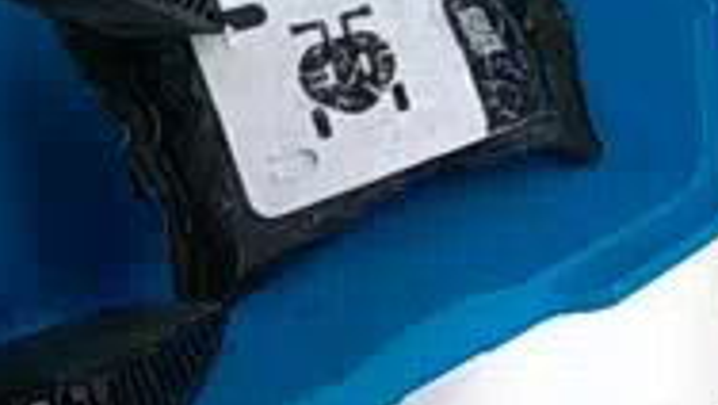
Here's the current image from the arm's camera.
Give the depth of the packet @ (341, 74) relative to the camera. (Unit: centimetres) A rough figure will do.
21

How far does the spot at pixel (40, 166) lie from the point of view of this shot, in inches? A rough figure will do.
9

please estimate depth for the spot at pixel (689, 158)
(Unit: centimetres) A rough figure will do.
24

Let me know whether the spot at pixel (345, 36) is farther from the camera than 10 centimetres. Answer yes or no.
yes

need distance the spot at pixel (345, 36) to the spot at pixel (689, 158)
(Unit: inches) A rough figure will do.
4

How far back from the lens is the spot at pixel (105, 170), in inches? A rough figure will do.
9

